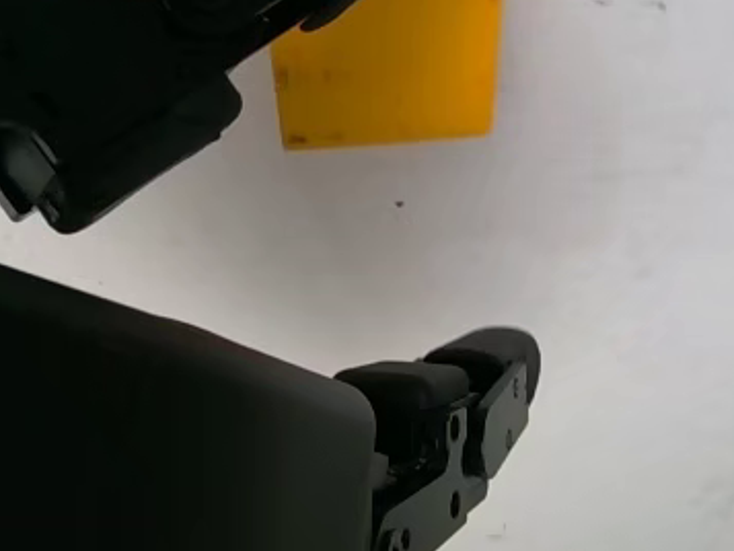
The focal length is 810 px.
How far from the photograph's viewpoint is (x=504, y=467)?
389mm

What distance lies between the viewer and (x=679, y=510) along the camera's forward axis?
43.2 centimetres

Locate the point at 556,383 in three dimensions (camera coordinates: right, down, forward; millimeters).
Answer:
(78, 44, 348)

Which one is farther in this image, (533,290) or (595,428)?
(595,428)

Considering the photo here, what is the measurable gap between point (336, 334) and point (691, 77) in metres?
0.154

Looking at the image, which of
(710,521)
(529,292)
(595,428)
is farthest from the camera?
(710,521)

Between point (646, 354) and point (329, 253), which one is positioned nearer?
point (329, 253)

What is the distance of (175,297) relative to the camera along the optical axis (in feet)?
0.961

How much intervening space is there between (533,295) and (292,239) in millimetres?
94

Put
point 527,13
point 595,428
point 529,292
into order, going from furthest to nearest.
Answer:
point 595,428 > point 529,292 > point 527,13

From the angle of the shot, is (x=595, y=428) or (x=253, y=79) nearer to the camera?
(x=253, y=79)

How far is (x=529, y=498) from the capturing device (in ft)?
1.351

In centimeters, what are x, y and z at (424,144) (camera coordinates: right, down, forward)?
(1.8, -4.1, 25.4)

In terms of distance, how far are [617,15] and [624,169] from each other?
0.192 feet

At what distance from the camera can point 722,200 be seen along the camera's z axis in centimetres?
28.2

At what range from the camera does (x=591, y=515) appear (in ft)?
1.406

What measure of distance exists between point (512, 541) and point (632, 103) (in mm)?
268

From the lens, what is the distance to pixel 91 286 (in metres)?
0.285

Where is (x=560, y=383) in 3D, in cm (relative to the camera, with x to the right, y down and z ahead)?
(7.9, 4.4, 34.9)

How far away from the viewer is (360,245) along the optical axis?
0.283 meters

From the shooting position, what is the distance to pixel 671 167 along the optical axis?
0.270 m

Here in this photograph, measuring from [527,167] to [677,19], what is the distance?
6.3 cm

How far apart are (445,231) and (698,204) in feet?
0.283
